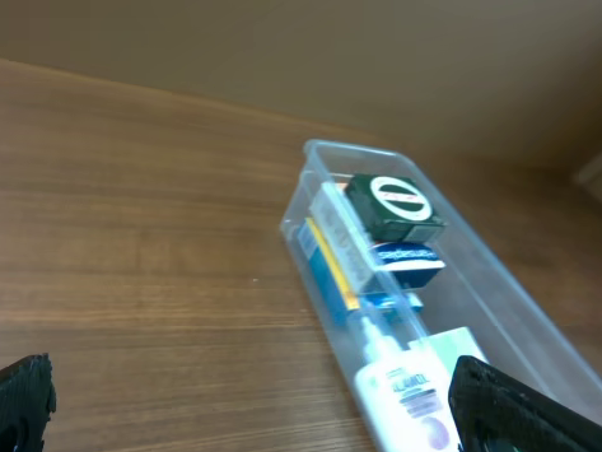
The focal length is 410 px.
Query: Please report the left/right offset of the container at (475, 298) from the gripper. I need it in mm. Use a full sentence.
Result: The lateral move that lines the hand up with the container at (475, 298) is 184 millimeters right.
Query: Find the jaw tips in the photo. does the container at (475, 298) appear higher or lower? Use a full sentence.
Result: The container at (475, 298) is higher in the photo.
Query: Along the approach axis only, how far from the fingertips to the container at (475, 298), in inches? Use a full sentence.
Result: Only counting the approach direction, the container at (475, 298) is forward of the fingertip plane by 8 inches.
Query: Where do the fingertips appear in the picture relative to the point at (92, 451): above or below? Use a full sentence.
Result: The fingertips appear above the point at (92, 451) in the picture.
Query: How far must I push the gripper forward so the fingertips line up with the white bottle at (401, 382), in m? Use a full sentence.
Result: Depth-wise, along the approach, the white bottle at (401, 382) lies in front of the fingers by 0.15 meters.
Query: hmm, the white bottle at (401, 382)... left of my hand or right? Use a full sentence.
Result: To bring the tool in line with the white bottle at (401, 382), nudge it right.
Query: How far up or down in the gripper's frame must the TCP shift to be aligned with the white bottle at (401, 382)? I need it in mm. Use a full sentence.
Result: The gripper's vertical error to the white bottle at (401, 382), expressed in its own frame, is 157 millimeters down.
